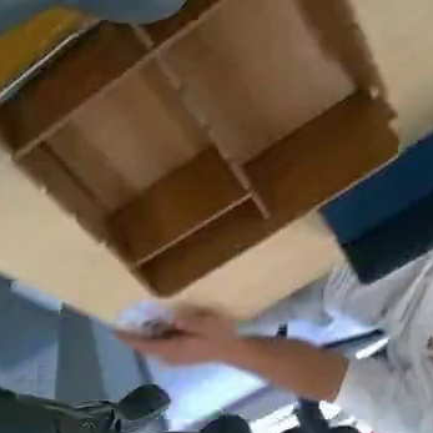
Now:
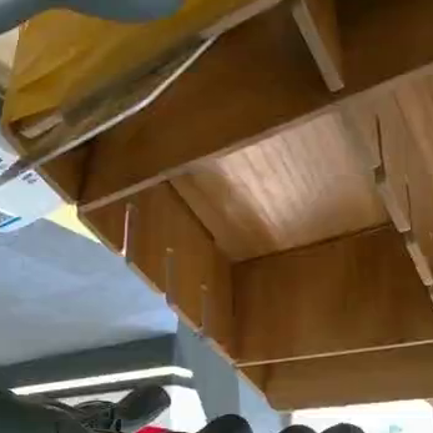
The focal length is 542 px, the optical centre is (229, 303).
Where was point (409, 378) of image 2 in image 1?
[239, 238]
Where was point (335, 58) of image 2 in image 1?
[145, 31]
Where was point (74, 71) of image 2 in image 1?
[5, 64]
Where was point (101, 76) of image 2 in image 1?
[25, 61]
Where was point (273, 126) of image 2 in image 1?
[123, 71]
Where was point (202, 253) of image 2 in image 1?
[90, 201]
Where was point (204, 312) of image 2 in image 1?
[101, 231]
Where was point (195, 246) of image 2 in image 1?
[84, 196]
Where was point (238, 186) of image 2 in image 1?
[104, 149]
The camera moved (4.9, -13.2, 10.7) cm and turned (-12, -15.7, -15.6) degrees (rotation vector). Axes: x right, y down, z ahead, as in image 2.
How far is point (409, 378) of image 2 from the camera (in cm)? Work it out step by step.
Same point in image 1: (239, 238)
Lens distortion: small
Without the rotation = (239, 238) rotated by (12, 15.7, 15.6) degrees = (431, 140)
Disparity in y = 140 - 378 = -238 px
Pixels from centre = 140 - 303 = -163 px
Depth = (focal length × move down - pixels from centre × move ahead) / disparity = (542 × (-13.2) - (-163) × 10.7) / (-238) = (-7154.4 - (-1744.1)) / (-238) = -5410.3 / (-238) = 22.7 cm
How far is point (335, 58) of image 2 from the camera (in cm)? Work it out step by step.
Same point in image 1: (145, 31)
Lens distortion: small
Without the rotation = (145, 31) rotated by (12, 15.7, 15.6) degrees = (398, -129)
Disparity in y = -129 - 58 = -187 px
Pixels from centre = -129 - 303 = -432 px
Depth = (focal length × move down - pixels from centre × move ahead) / disparity = (542 × (-13.2) - (-432) × 10.7) / (-187) = (-7154.4 - (-4622.4)) / (-187) = -2532 / (-187) = 13.5 cm
